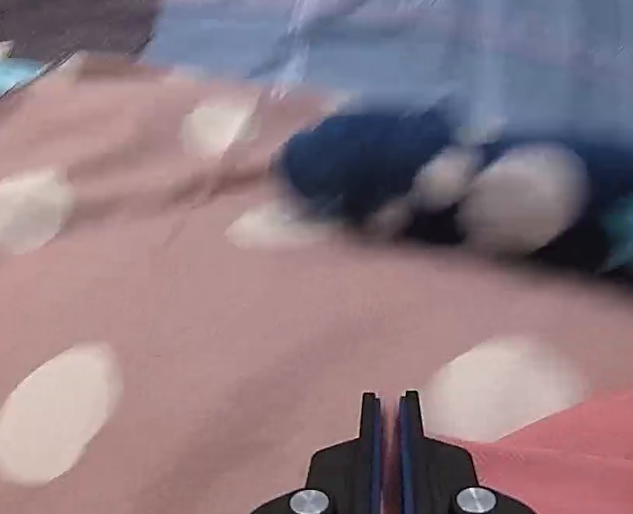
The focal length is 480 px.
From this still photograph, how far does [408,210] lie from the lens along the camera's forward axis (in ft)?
0.946

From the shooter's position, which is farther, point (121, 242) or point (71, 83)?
point (71, 83)

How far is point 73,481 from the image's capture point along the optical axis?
15.0 centimetres

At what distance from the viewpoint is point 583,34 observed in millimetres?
709

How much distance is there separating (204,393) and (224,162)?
0.843 ft

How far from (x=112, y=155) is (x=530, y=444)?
0.352 m

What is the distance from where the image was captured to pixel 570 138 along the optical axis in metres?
0.252

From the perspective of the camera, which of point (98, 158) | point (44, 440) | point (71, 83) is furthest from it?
point (71, 83)

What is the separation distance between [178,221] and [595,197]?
254 mm

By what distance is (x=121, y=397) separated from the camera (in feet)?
0.593

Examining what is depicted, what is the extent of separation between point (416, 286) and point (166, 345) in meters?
0.125

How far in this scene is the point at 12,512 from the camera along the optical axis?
139mm

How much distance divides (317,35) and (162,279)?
22.96 inches

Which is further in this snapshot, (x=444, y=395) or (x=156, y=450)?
(x=444, y=395)

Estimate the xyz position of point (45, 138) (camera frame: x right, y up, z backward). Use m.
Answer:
(-0.226, 0.098, -0.346)

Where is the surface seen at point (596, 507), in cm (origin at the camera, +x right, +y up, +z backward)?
(9.7, -9.0, -13.4)

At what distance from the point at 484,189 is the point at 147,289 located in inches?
7.52

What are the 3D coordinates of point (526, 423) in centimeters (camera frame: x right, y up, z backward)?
(8.3, -6.7, -17.2)

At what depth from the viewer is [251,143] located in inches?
16.76

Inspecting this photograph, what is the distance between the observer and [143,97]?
417mm

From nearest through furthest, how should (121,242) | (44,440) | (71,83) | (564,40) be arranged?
1. (44,440)
2. (121,242)
3. (71,83)
4. (564,40)

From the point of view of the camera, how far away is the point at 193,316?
22.1 centimetres
